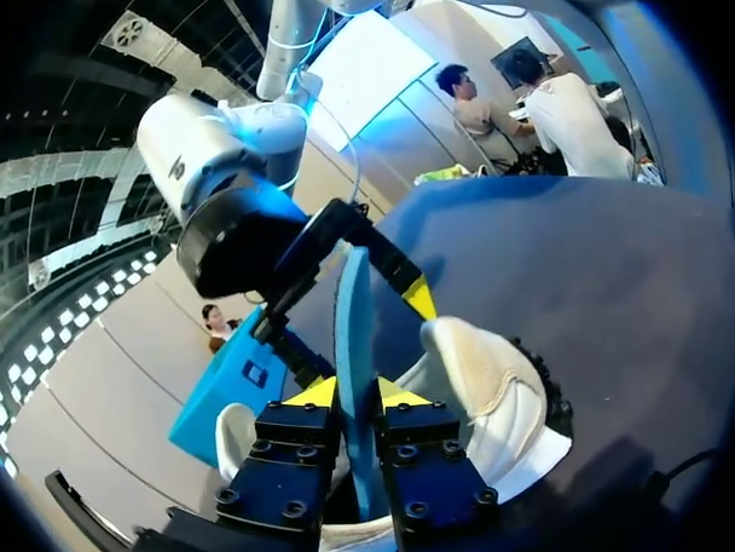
- the spot at pixel (376, 154) camera distance (cm): 195.6
- the spot at pixel (362, 226)-the spot at pixel (452, 237) closer to camera: spot at pixel (362, 226)
- farther target (the spot at pixel (196, 196), the spot at pixel (555, 253)): spot at pixel (555, 253)
